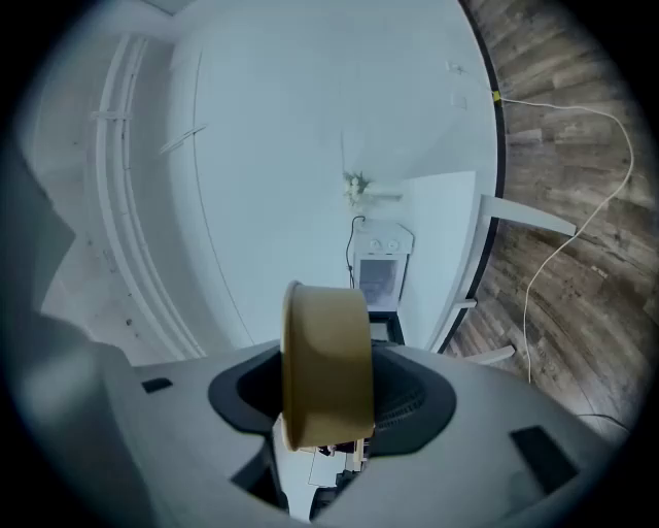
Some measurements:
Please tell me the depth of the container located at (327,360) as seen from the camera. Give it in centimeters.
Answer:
Along the camera's viewing axis, the container located at (327,360) is 7.8cm out.
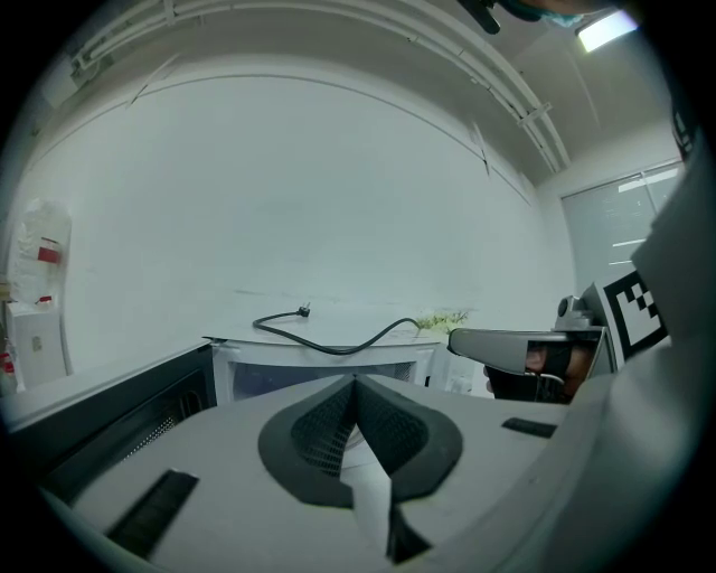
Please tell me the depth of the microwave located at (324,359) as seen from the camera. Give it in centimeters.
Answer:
Along the camera's viewing axis, the microwave located at (324,359) is 22.3cm out.
